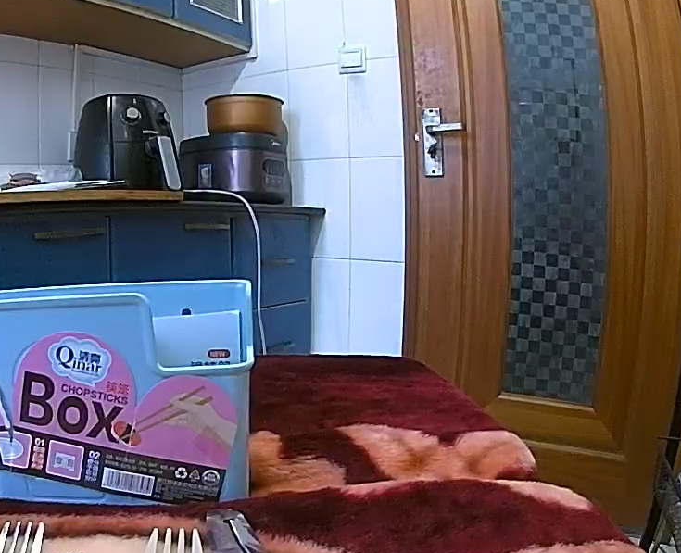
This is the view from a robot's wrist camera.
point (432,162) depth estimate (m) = 1.43
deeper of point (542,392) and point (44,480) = point (542,392)
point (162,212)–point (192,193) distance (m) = 0.11
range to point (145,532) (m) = 0.22
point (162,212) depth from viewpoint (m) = 1.13
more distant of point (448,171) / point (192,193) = point (448,171)
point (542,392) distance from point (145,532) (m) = 1.33
